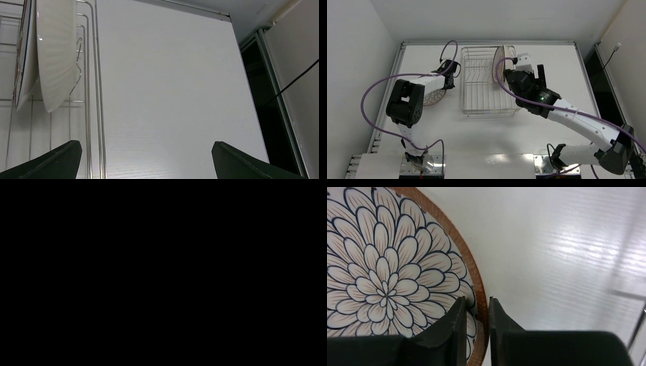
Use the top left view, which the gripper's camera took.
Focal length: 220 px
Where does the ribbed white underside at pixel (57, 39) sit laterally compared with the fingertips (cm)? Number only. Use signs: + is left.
9.9
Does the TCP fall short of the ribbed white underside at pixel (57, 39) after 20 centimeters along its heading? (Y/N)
N
